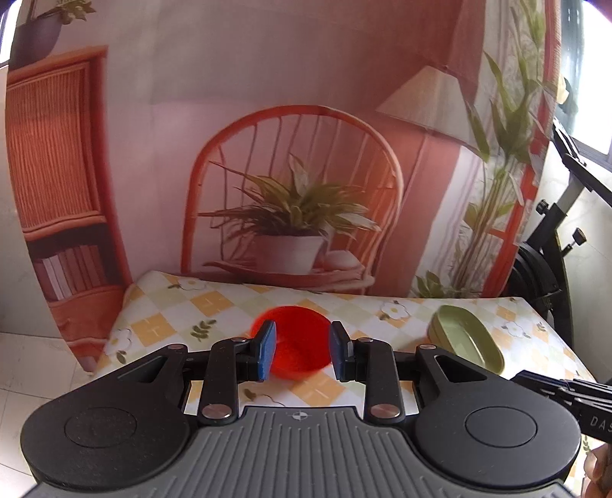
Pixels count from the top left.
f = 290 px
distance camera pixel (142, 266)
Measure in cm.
Roughly 50.5 cm.
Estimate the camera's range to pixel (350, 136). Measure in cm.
45.0 cm from the camera.
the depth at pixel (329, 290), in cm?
It's roughly 64.1 cm from the lens.
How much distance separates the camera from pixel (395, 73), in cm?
Roughly 39.1 cm from the viewpoint.
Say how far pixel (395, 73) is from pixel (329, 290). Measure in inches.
Best guess: 18.4 in.
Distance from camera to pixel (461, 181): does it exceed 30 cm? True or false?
True.
